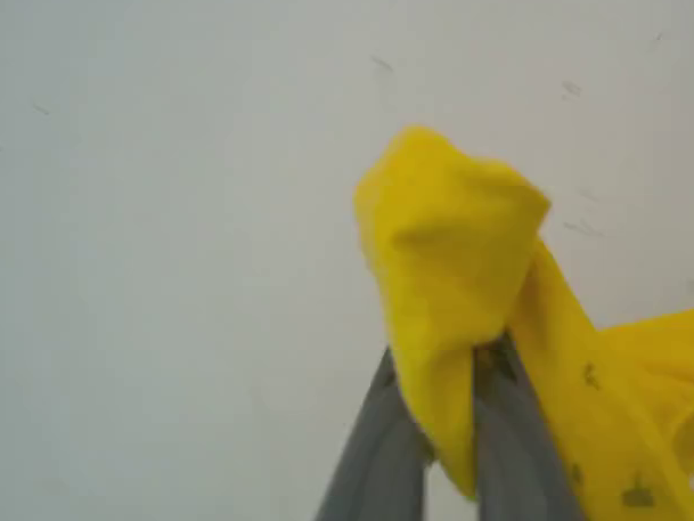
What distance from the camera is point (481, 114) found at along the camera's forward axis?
1.136 ft

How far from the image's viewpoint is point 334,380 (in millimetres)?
408

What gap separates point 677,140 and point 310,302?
0.888 feet

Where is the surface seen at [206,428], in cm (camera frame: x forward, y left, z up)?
(42.4, 9.4, -11.5)

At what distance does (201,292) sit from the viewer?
39.5 cm

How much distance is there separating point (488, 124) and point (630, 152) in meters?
0.100

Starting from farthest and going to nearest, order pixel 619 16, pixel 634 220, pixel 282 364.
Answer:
pixel 282 364 → pixel 634 220 → pixel 619 16

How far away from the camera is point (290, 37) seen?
1.122ft

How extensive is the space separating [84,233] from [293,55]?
0.171m

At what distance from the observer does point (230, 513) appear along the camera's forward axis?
443 mm

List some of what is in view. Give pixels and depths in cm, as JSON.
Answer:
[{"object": "pale wall", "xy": [83, 106], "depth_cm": 36.5}]

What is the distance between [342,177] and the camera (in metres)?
0.365

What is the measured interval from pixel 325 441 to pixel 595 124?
28.9cm

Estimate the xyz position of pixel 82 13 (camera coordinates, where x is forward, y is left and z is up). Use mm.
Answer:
(349, 151, 143)

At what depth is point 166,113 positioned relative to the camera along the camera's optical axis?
1.187ft

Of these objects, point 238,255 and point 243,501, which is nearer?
point 238,255

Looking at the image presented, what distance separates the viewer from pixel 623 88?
0.334 meters
